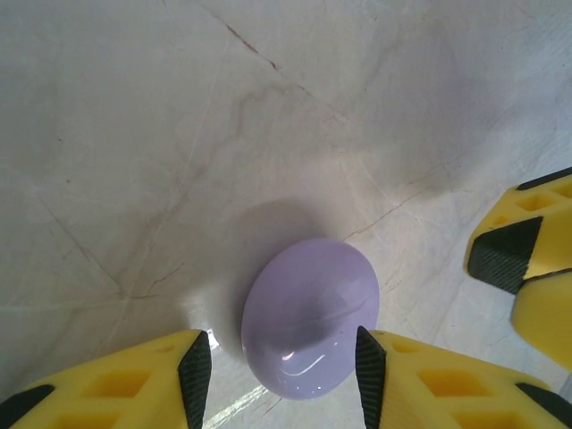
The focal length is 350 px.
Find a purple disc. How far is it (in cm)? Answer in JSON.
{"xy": [310, 298], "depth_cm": 9.6}
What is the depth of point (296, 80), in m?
0.102
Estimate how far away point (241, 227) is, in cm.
9.9
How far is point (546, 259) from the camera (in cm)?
11.4
